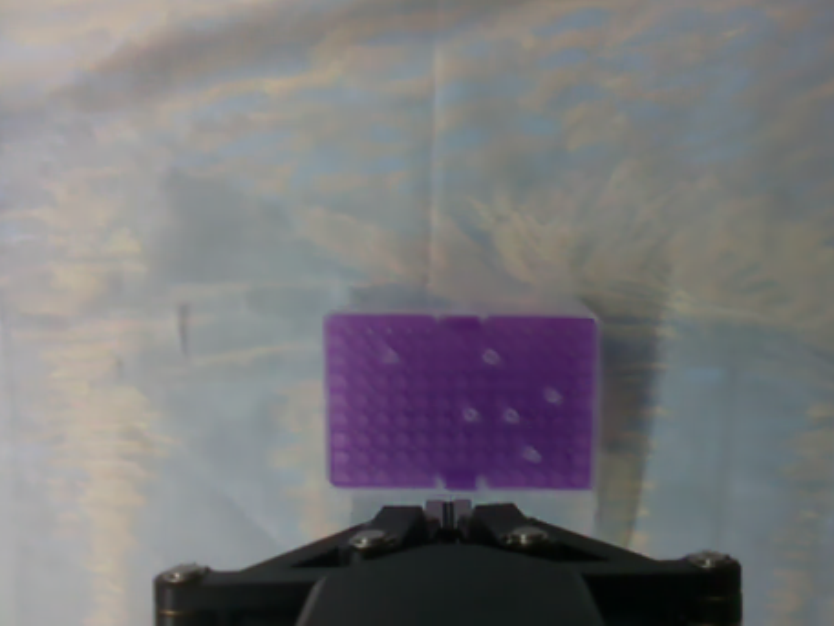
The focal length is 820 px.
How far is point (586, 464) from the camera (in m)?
0.37
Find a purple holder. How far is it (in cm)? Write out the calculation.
Pixel: (461, 394)
Edge pixels: (328, 400), (594, 404)
Apparent size = √((594 − 328)² + (404 − 400)²) = 266 px
Real size ≈ 11.7 cm
Depth = focal length × real size / apparent size = 820 × 11.7 / 266 = 36.1 cm
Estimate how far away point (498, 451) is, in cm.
36.9
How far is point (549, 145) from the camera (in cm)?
39.0
